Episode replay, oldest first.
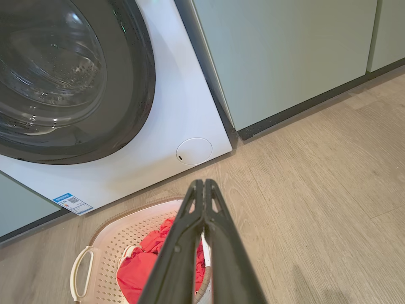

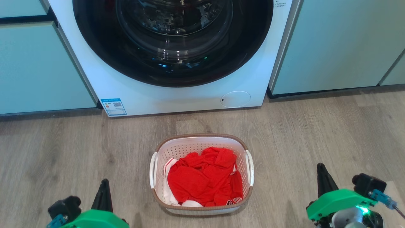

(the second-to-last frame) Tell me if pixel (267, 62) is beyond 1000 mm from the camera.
no
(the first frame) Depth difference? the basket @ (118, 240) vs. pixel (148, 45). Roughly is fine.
141 mm
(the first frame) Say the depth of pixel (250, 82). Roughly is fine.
540 mm
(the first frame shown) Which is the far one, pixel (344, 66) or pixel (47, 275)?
pixel (47, 275)
